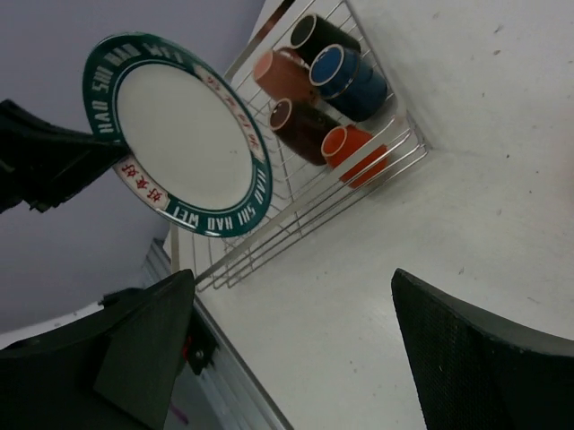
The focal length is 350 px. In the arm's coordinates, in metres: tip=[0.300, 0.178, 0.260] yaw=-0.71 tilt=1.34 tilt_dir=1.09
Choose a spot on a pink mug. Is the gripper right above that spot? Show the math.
Pink mug: at (280, 71)
Where the gripper would land: (487, 311)
Gap right in the picture ~ -0.160 m
Gap up in the picture ~ 0.309 m
Picture right, in the arm's axes = (cos(yaw), sin(yaw)) = (cos(-0.71), sin(-0.71)) = (0.758, -0.652)
Picture up, in the arm's axes = (-sin(yaw), cos(yaw)) = (0.652, 0.758)
Move = gap right * picture right + gap up * picture up = -0.160 * (0.758, -0.652) + 0.309 * (0.652, 0.758) = (0.080, 0.339) m
Target = tip + move = (0.300, 0.178) + (0.080, 0.339) = (0.380, 0.517) m
Distance to move = sqrt(0.080**2 + 0.339**2) = 0.348 m
Lined up (within 0.02 m)? 0.348 >= 0.02, so no
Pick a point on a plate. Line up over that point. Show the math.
Plate: at (198, 165)
Where the gripper would land: (487, 311)
Gap right in the picture ~ -0.163 m
Gap up in the picture ~ 0.130 m
Picture right, in the arm's axes = (cos(yaw), sin(yaw)) = (cos(-0.71), sin(-0.71)) = (0.758, -0.652)
Picture up, in the arm's axes = (-sin(yaw), cos(yaw)) = (0.652, 0.758)
Move = gap right * picture right + gap up * picture up = -0.163 * (0.758, -0.652) + 0.130 * (0.652, 0.758) = (-0.039, 0.205) m
Target = tip + move = (0.300, 0.178) + (-0.039, 0.205) = (0.261, 0.383) m
Distance to move = sqrt((-0.039)**2 + 0.205**2) = 0.209 m
Lined up before the move (within 0.02 m)? 0.209 >= 0.02, so no
